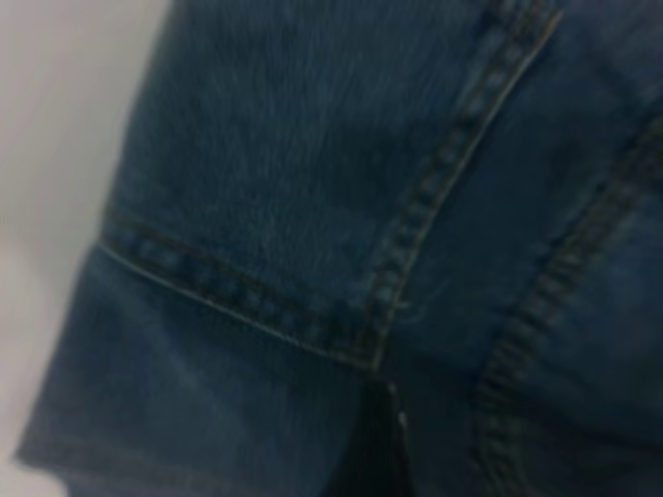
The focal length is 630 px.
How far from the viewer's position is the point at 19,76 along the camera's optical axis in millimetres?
225

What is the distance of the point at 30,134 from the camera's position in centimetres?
22.8

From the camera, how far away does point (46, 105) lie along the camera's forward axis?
0.226 metres

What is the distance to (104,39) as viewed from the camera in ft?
0.732

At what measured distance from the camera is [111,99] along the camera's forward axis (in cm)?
22.5

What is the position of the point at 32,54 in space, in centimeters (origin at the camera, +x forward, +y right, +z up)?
(22.4, -10.3, 7.0)

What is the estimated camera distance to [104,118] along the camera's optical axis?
8.90 inches

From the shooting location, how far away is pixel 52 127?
0.746ft

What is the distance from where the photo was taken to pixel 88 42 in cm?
22.3

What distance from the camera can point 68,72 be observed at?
0.738ft

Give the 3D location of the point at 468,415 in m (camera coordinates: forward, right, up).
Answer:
(0.221, 0.050, -0.057)
